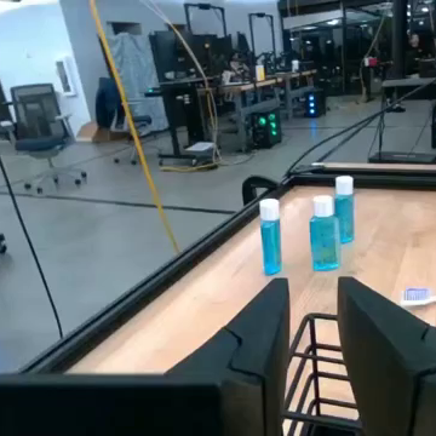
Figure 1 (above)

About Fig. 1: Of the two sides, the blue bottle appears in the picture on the right.
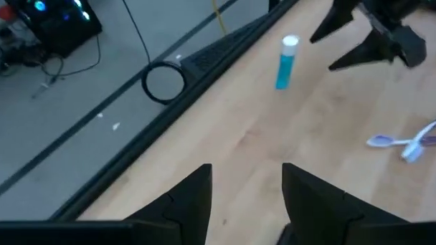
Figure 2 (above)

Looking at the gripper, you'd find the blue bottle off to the right in this shot.
